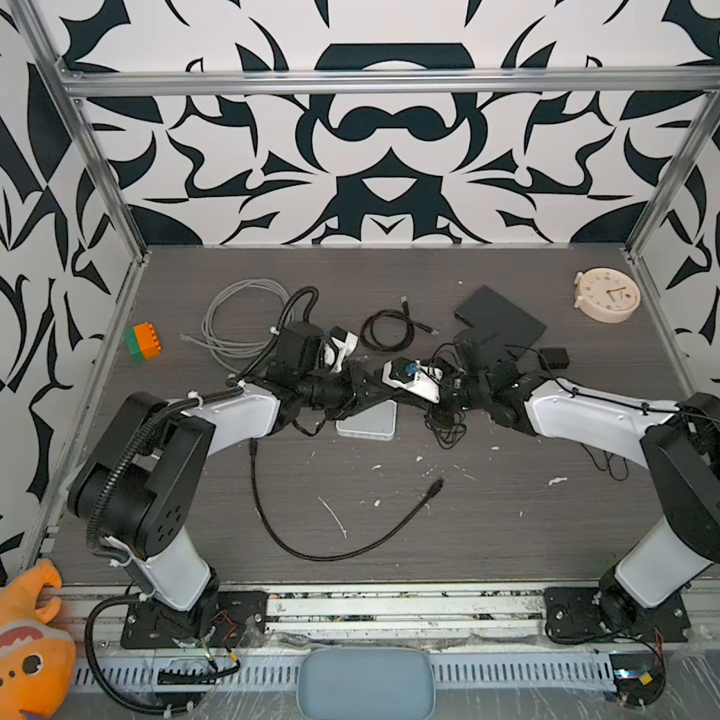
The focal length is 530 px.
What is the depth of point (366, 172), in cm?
113.4
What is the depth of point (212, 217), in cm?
122.6
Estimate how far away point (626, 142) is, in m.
1.090
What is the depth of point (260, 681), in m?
0.708
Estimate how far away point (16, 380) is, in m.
0.860
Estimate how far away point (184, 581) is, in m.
0.613
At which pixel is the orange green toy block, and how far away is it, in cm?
(142, 340), 105.2 cm
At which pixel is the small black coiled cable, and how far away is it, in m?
(391, 330), 1.096 m
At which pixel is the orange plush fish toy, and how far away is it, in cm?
(20, 671), 63.3 cm
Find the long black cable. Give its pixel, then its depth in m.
(253, 441), 0.923 m
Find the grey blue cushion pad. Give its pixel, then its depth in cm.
(337, 686), 68.0 cm
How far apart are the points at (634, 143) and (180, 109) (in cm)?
92.0
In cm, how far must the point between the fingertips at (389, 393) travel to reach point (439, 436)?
13.2
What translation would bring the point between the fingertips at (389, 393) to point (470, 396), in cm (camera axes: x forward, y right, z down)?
-11.9, 11.2, -1.8
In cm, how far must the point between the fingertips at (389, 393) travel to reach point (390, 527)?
21.0
